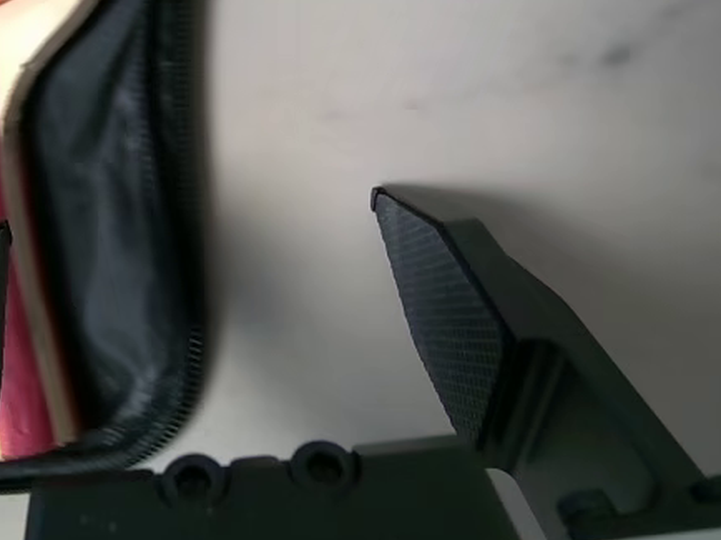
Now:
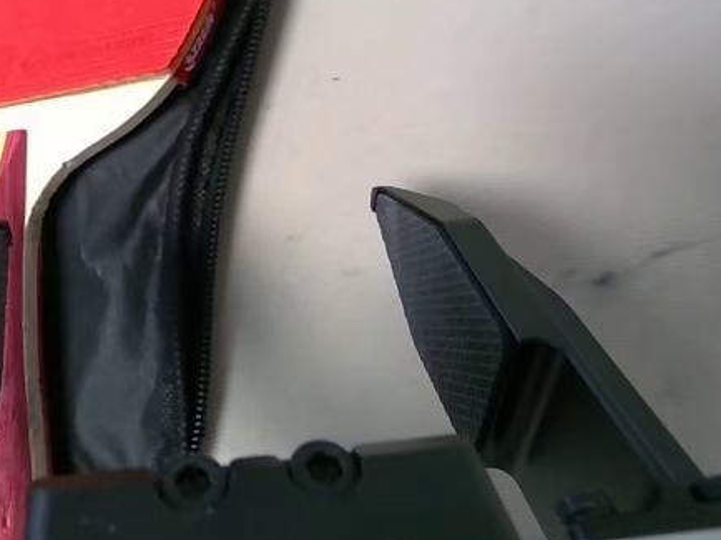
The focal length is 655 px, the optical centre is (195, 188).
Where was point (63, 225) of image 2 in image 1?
[40, 131]
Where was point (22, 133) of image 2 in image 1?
out of view
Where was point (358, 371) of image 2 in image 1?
[358, 219]
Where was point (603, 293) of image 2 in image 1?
[616, 75]
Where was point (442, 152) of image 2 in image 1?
out of view
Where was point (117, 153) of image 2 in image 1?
[77, 45]
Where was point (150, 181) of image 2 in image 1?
[114, 66]
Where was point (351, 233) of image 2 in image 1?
[329, 74]
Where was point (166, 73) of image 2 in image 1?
out of view
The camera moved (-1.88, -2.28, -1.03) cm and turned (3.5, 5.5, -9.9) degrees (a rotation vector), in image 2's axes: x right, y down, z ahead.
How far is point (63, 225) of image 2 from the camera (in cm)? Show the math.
In image 1: (40, 131)
Lens distortion: small
With the camera's turn undone = (40, 131) rotated by (-3.5, -5.5, 9.9) degrees = (-18, 138)
Disparity in y = 138 - 225 = -87 px
Pixels from centre = 138 - 188 = -50 px
Depth = (focal length × move down - pixels from centre × move ahead) / disparity = (655 × (-2.28) - (-50) × (-1.03)) / (-87) = (-1493.4 - 51.5) / (-87) = -1544.9 / (-87) = 17.8 cm
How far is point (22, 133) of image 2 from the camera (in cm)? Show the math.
In image 1: out of view, so can't triangulate
Depth ≈ 17.8 cm
